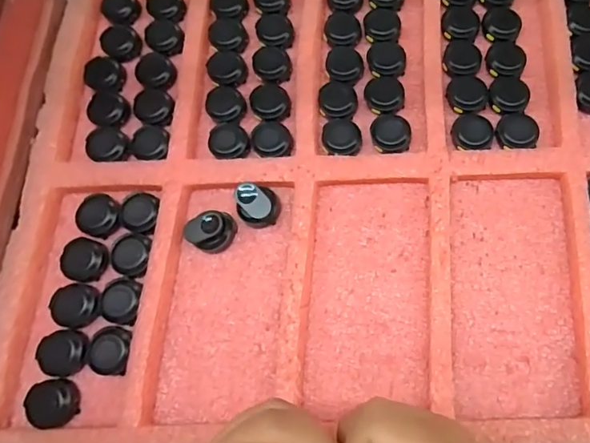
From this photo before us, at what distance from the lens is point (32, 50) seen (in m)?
0.413

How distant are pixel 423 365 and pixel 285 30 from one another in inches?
10.84

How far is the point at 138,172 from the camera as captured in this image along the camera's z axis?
0.371m

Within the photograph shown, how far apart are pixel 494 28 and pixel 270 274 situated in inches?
10.07

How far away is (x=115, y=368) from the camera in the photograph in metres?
0.334

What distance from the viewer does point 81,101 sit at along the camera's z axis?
0.403 m

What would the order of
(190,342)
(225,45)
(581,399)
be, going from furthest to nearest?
(225,45)
(190,342)
(581,399)

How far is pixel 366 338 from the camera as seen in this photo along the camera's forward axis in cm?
31.2

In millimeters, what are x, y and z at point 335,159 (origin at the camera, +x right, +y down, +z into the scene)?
(31, -45, 337)

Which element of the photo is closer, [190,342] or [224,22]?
[190,342]

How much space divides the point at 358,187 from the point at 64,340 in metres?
0.224

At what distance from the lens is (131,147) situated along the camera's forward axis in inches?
14.86

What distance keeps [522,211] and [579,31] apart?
0.155m

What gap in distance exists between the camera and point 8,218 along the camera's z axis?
391 mm

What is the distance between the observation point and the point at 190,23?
0.396 m

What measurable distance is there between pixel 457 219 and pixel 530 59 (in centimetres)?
14.5

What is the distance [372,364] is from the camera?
0.307m

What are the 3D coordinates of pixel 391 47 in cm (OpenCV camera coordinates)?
(7.7, -13.7, 35.6)

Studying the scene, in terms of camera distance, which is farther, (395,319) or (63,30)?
(63,30)

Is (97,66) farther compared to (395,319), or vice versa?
(97,66)

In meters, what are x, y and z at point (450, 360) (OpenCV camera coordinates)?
(0.099, 0.088, 0.283)

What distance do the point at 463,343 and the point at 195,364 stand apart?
0.589ft

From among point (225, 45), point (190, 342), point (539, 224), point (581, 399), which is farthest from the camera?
point (225, 45)
